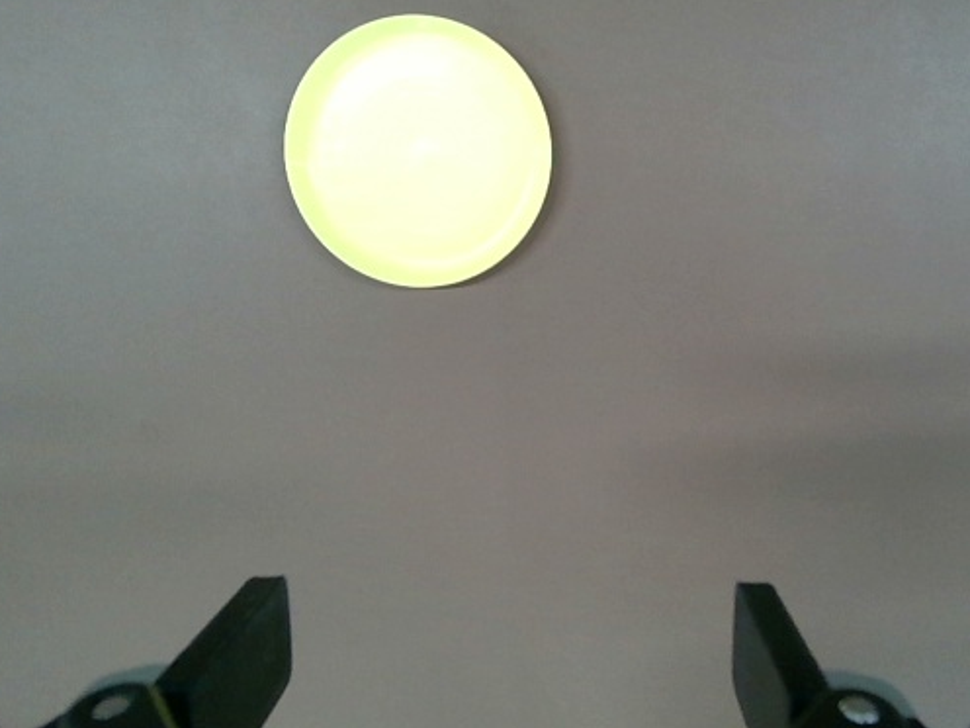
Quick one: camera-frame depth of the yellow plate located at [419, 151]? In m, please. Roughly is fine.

Roughly 0.53 m

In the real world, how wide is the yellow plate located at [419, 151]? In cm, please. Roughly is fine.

Roughly 19 cm

